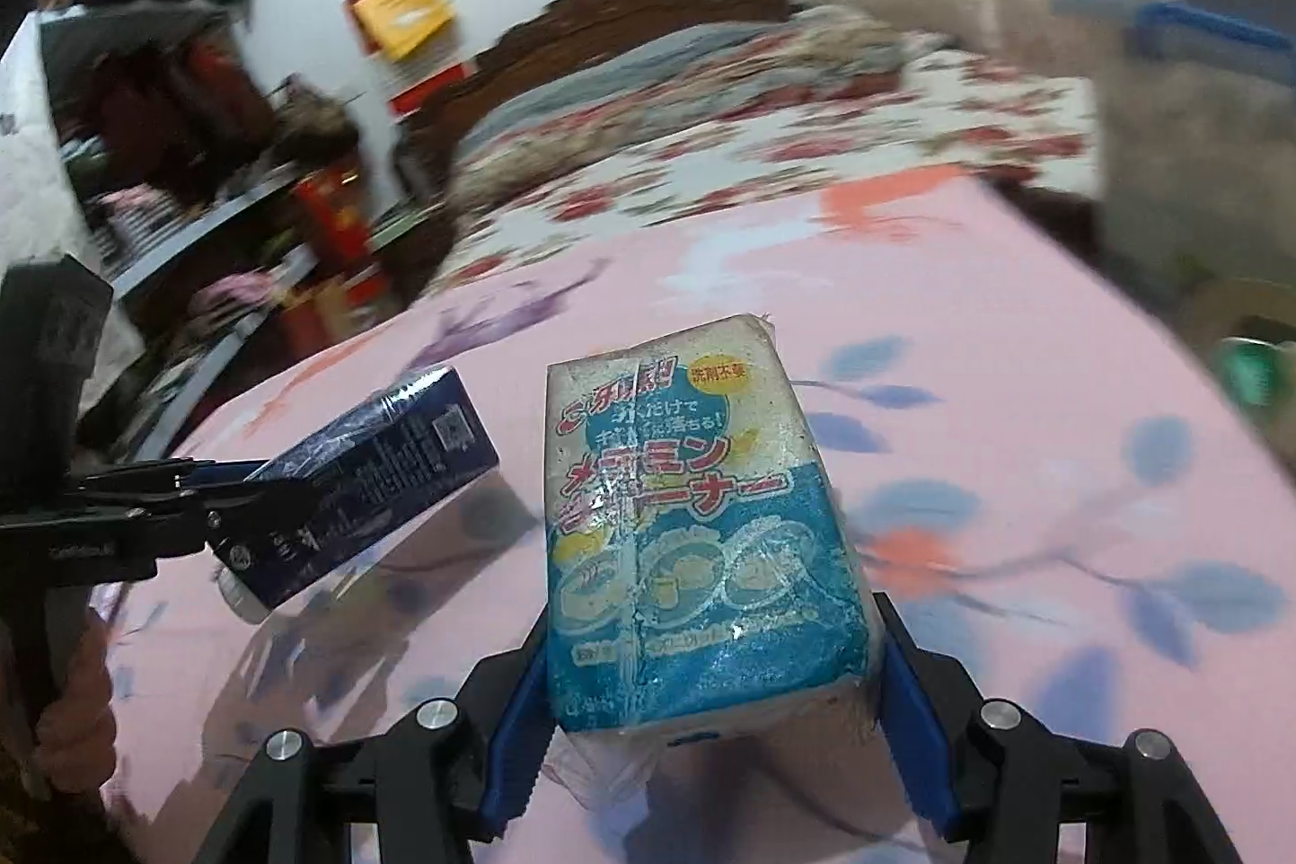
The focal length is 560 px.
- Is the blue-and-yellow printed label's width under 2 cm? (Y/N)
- N
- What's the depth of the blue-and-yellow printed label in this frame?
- 9.9 cm
